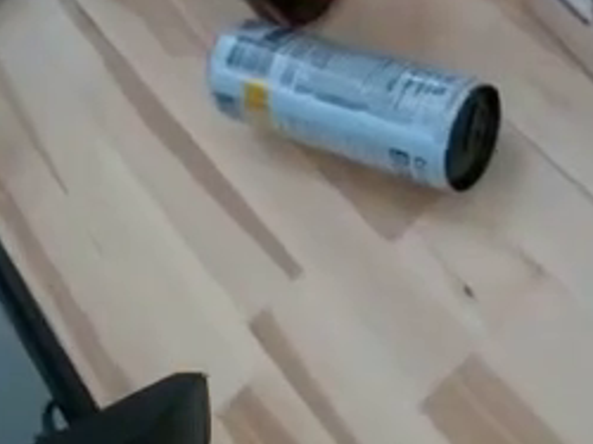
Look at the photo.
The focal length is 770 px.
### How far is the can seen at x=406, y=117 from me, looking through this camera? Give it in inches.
14.4 in

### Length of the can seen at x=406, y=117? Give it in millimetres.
160 mm

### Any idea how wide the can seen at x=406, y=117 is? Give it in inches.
2.0 in

